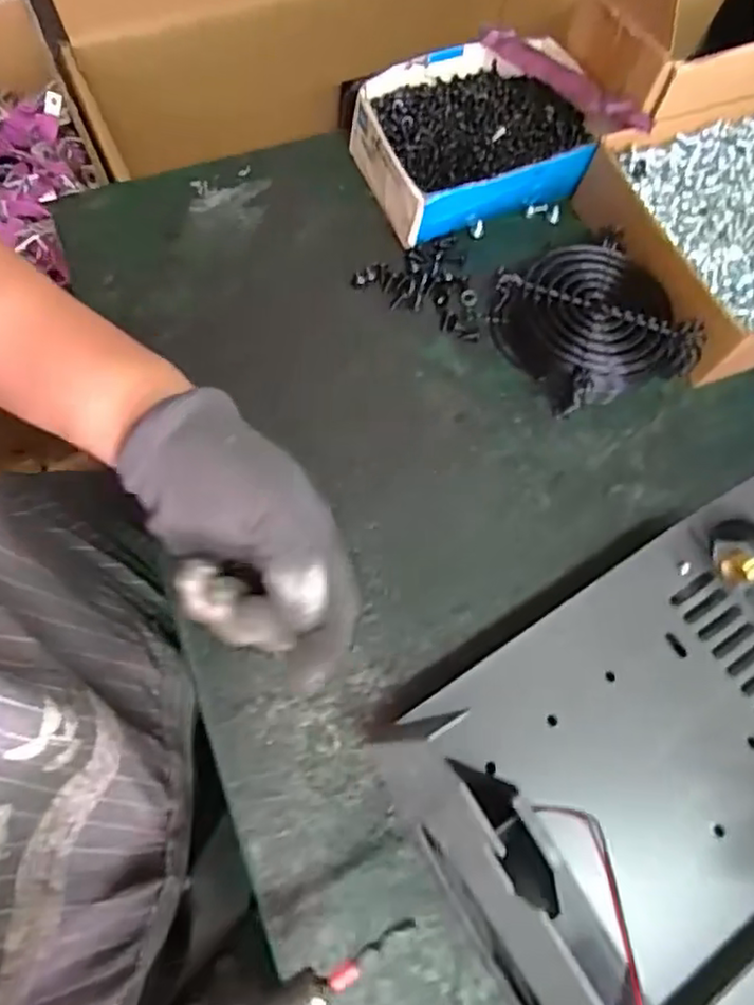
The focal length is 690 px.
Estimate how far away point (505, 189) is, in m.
0.45
